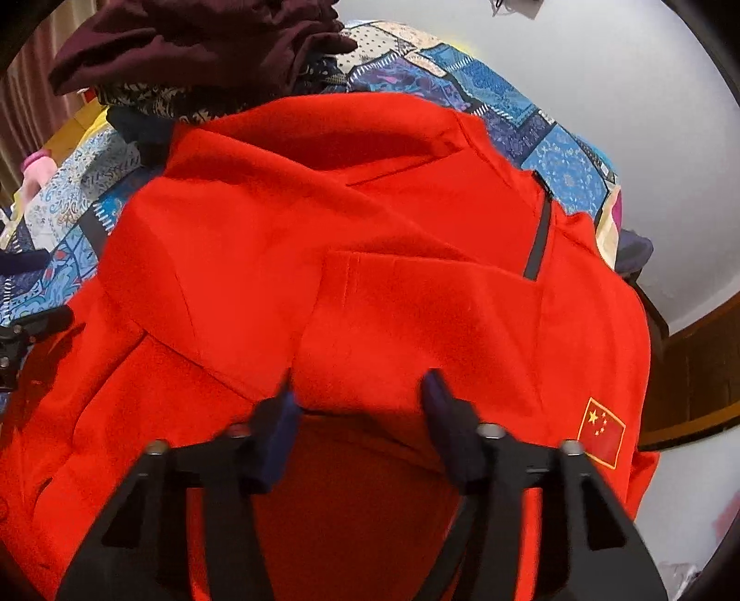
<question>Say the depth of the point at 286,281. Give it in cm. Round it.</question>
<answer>It's about 15 cm away.</answer>
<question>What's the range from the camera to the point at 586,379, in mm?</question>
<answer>The point at 586,379 sits about 140 mm away.</answer>
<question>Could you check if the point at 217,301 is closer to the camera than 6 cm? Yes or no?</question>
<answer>no</answer>
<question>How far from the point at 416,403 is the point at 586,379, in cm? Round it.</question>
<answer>Around 13 cm.</answer>
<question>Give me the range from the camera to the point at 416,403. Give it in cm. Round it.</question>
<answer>The point at 416,403 sits about 11 cm away.</answer>
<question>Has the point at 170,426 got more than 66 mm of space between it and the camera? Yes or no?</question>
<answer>yes</answer>
